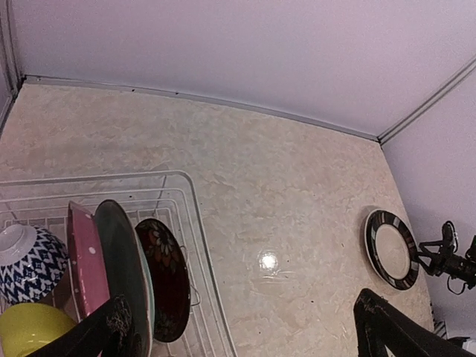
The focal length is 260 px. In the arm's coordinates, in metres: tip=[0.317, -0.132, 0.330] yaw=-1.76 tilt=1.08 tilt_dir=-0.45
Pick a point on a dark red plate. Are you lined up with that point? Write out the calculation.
Dark red plate: pixel (166, 260)
Going straight down, the gripper lands at: (157, 318)
Offset right in the image ≈ 0.000 m
Offset up in the image ≈ 0.067 m
Image right, in the arm's axes = (cos(yaw), sin(yaw)) = (cos(-1.76), sin(-1.76)) = (-0.188, -0.982)
Image up, in the arm's axes = (-sin(yaw), cos(yaw)) = (0.982, -0.188)
Move = offset right * image right + offset up * image up = 0.000 * (-0.188, -0.982) + 0.067 * (0.982, -0.188) = (0.066, -0.013) m
Target = tip + move = (0.317, -0.132) + (0.066, -0.013) = (0.383, -0.145) m
Distance to move = sqrt(0.066^2 + (-0.013)^2) = 0.067 m
Lined up (within 0.02 m)? 0.067 >= 0.02, so no
